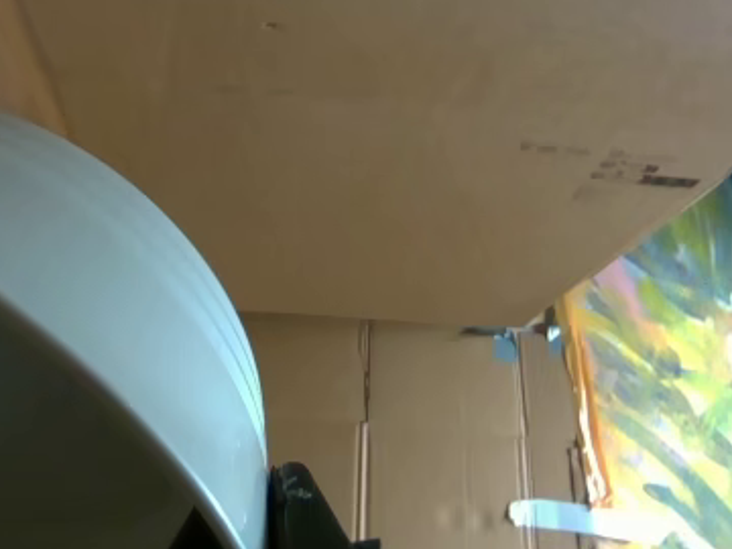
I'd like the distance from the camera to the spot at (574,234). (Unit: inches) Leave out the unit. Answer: 37.1
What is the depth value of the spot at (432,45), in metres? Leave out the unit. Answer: 0.620
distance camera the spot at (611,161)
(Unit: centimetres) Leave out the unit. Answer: 78.7
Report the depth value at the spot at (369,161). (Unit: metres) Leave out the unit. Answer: 0.784
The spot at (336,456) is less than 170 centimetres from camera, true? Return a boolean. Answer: True
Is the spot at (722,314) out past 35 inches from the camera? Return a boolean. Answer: True
